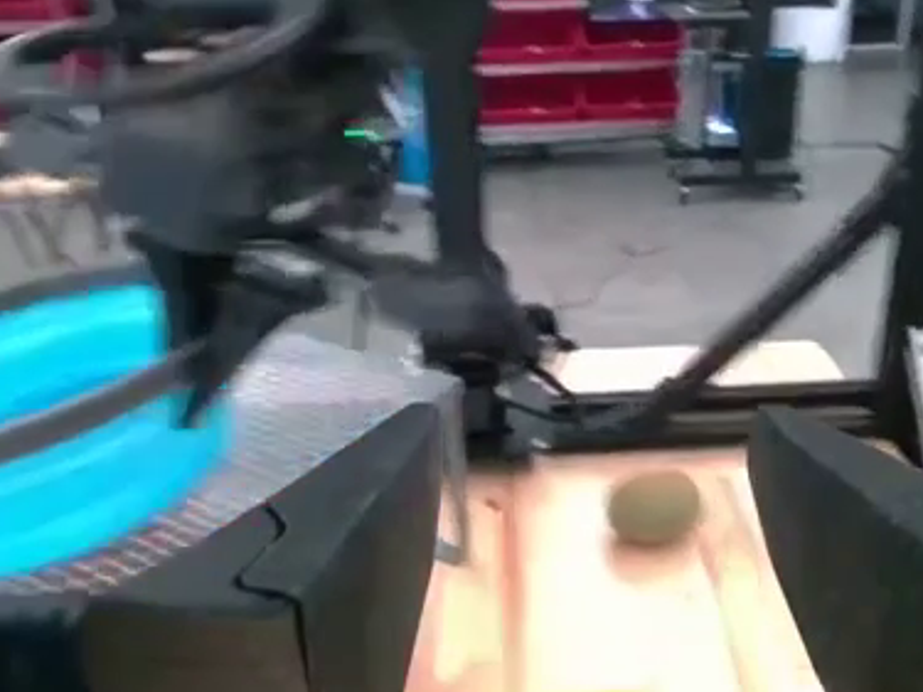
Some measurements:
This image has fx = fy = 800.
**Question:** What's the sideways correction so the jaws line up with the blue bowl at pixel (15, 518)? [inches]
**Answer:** left 7.9 in

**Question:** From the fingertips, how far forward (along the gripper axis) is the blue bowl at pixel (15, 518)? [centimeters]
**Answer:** 15.2 cm

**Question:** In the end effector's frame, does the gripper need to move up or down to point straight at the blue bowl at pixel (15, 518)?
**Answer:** down

